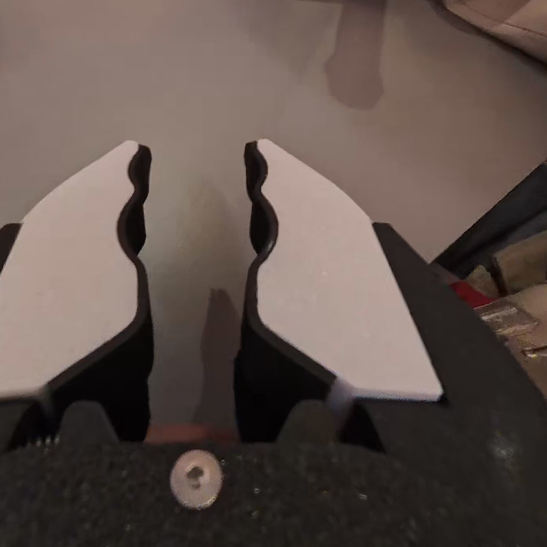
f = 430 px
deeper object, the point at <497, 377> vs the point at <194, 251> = the point at <194, 251>
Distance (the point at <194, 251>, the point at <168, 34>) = 13.3cm
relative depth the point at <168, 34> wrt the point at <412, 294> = 13.4cm
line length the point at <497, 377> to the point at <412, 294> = 1.7cm
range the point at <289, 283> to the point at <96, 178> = 5.4cm
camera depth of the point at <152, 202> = 18.6cm
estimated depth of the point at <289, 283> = 8.3cm
